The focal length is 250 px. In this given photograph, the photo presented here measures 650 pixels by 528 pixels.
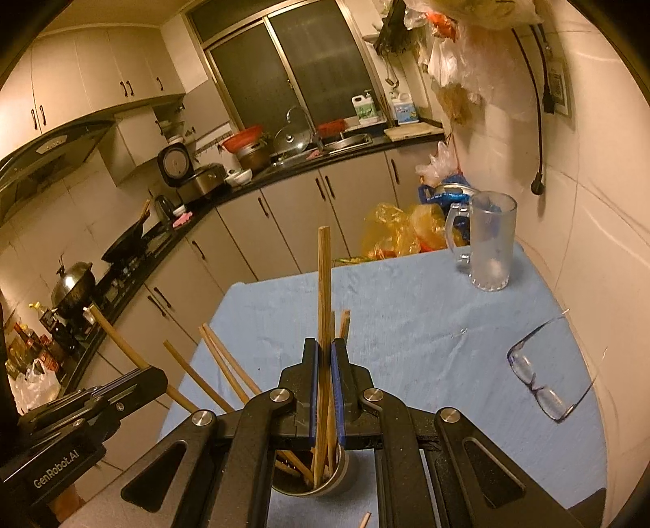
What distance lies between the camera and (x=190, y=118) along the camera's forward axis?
4.955 feet

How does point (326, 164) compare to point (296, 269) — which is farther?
point (296, 269)

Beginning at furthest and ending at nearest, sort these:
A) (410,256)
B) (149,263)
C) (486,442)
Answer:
(149,263)
(410,256)
(486,442)

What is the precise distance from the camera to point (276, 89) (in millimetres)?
1438

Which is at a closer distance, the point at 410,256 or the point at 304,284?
the point at 410,256

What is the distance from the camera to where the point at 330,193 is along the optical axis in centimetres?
133.9

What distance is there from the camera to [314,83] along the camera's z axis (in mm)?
1392

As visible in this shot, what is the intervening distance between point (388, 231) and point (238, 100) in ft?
5.65

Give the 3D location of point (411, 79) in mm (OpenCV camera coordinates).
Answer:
(542, -1187, 1045)

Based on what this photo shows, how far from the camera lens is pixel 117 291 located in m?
0.88

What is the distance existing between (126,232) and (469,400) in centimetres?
157.6

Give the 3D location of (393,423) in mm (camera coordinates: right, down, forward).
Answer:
(22, 43, 64)

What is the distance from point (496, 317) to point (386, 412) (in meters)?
0.35

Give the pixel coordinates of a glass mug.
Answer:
(490, 239)

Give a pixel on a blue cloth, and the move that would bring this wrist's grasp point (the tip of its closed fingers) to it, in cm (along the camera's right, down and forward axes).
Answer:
(406, 317), offset (13.9, 2.2, 25.6)

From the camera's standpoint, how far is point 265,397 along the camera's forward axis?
0.08m

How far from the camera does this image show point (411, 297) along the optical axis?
41.3 centimetres

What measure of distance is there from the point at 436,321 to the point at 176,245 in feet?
4.05

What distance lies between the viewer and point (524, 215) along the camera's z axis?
0.51 meters
